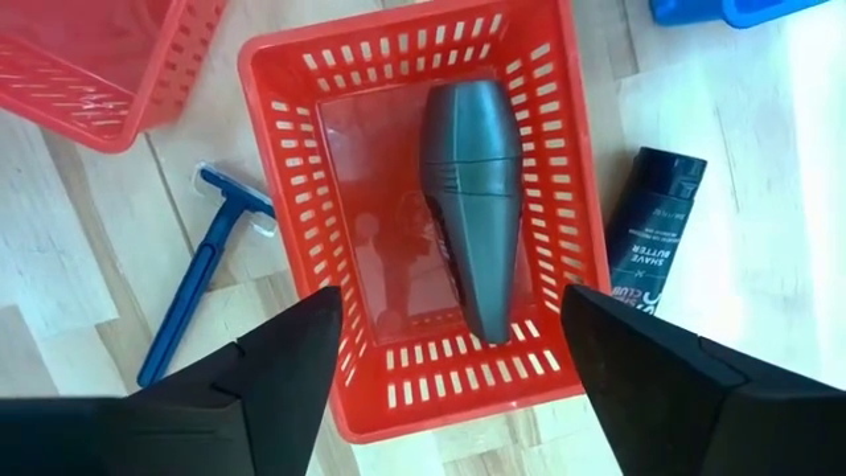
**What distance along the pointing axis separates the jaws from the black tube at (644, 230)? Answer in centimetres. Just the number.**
8.8

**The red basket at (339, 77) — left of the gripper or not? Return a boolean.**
true

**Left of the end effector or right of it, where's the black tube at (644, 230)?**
right

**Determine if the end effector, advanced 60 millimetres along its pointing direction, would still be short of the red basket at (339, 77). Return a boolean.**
true

